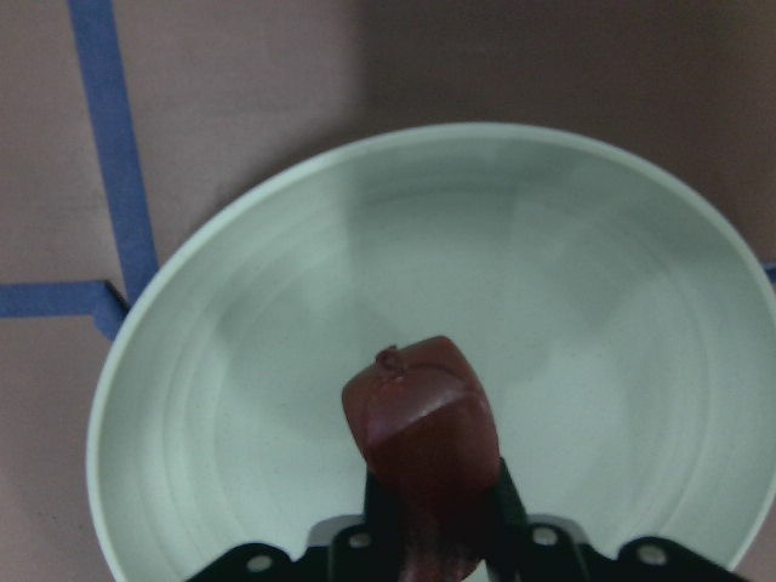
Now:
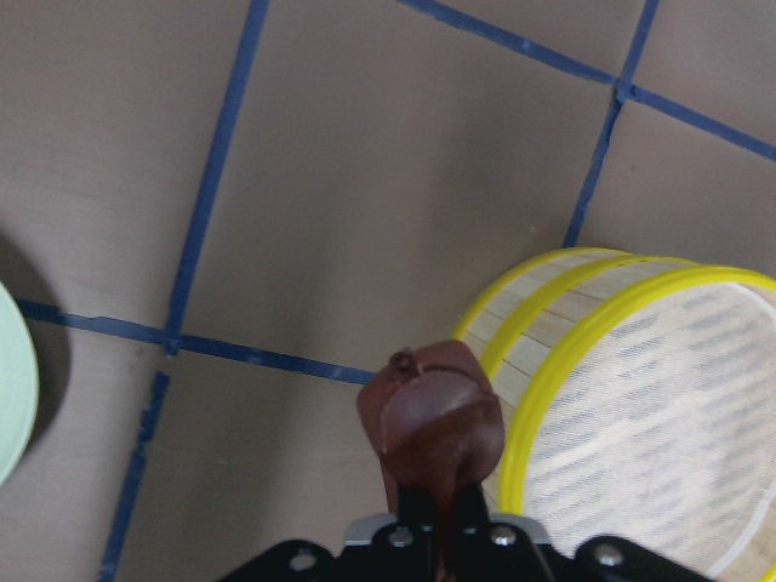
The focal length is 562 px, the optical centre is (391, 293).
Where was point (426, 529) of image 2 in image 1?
on the gripper
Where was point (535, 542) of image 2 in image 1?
on the gripper
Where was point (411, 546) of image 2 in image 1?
on the gripper
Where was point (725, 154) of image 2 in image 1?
out of view
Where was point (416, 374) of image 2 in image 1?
moved
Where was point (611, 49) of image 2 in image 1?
out of view
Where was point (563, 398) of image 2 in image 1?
out of view
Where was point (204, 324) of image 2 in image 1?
out of view
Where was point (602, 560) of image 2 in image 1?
on the gripper
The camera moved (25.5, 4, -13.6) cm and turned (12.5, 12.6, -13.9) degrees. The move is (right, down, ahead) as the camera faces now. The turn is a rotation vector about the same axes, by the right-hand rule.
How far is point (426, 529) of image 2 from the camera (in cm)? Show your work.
Same point in image 1: it moves with the camera, so can't triangulate
Depth ≈ 12.1 cm
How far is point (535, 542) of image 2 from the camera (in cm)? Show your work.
Same point in image 1: it moves with the camera, so can't triangulate
Depth ≈ 11.7 cm
